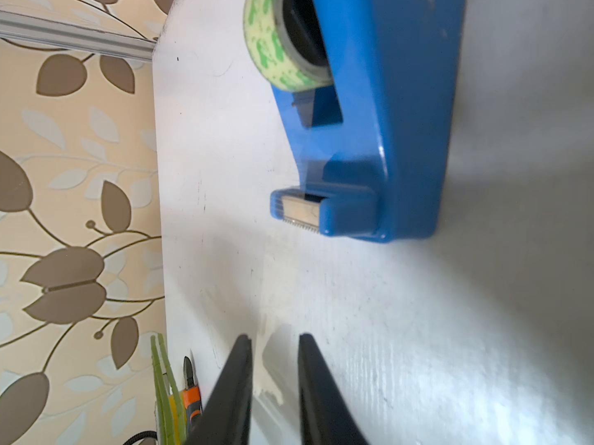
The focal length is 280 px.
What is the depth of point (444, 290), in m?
0.098
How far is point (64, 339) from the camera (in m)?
0.608
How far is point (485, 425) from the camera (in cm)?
9.0
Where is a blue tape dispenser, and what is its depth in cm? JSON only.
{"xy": [354, 19], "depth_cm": 7.3}
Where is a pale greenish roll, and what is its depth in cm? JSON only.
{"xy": [280, 68], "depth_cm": 8.7}
